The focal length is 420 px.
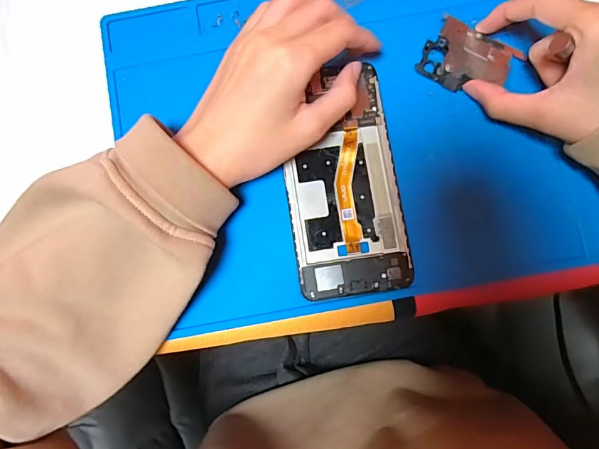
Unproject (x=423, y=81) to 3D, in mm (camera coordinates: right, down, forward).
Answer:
(83, -96, 285)

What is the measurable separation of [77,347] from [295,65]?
19.4 centimetres

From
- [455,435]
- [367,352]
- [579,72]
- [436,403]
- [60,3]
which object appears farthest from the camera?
[367,352]

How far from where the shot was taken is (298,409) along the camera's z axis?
42.6 cm

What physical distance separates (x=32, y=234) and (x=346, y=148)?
0.644ft

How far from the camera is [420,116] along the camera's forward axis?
0.929ft

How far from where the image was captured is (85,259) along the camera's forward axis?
0.227m

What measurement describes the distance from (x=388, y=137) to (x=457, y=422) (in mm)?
263

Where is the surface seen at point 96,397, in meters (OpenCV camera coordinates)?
(-0.122, 0.104, 0.253)

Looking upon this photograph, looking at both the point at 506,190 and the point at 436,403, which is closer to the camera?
the point at 506,190

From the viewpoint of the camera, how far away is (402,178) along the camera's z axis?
0.278 meters

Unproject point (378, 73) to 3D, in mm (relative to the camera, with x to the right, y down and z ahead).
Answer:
(53, -102, 286)

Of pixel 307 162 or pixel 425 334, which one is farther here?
pixel 425 334

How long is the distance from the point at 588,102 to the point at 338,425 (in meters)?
0.331

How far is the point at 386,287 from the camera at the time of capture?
0.866 feet

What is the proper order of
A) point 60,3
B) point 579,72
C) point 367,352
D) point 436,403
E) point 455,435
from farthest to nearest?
point 367,352, point 436,403, point 455,435, point 60,3, point 579,72

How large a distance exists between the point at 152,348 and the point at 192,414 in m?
0.361

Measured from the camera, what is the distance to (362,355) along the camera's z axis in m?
0.465

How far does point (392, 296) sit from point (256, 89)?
0.149 metres

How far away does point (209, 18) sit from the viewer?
0.296 meters

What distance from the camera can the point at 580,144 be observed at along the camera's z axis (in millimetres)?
246

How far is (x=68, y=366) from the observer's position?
0.237 metres

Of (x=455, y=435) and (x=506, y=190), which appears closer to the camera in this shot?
(x=506, y=190)
